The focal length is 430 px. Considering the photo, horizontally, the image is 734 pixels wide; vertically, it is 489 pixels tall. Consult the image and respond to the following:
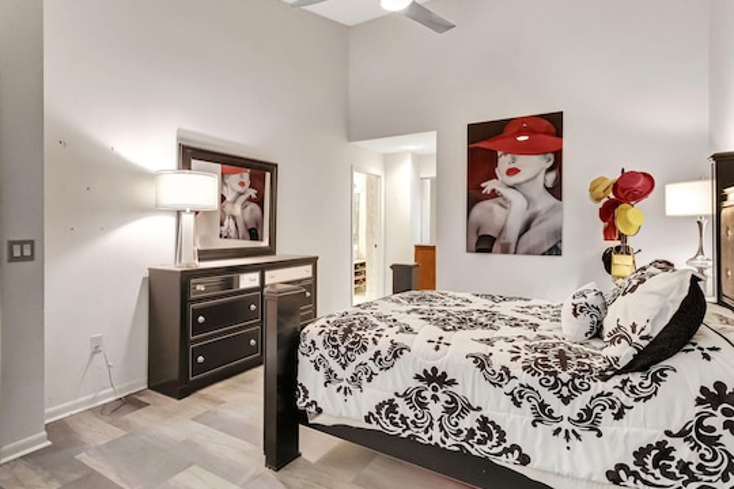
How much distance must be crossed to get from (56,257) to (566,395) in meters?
3.00

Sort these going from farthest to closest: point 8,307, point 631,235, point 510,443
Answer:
point 631,235 → point 8,307 → point 510,443

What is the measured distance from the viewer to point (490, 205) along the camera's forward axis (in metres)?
4.34

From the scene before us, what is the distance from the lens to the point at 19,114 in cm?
218

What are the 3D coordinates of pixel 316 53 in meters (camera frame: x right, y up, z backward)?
(-0.59, 2.20, -4.84)

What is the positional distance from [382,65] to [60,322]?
13.5ft

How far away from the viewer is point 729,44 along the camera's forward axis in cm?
282

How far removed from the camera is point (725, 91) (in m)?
2.96

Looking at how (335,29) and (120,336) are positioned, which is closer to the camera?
(120,336)

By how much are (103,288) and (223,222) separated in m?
1.11

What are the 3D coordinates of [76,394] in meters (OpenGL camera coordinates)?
(-1.97, -1.02, -2.84)

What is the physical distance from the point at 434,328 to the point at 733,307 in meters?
1.47

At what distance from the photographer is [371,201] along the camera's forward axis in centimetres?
649

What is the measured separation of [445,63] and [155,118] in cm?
298

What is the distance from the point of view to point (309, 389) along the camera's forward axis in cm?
212

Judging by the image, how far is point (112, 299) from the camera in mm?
3021

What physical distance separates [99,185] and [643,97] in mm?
4334

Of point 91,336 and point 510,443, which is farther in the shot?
point 91,336

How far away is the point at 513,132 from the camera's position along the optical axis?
165 inches

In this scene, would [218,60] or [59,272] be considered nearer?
[59,272]

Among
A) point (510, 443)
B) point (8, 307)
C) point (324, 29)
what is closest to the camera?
point (510, 443)

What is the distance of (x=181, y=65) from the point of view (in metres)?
3.42

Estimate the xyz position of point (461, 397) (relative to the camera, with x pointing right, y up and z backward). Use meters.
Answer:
(0.37, -0.61, -1.74)
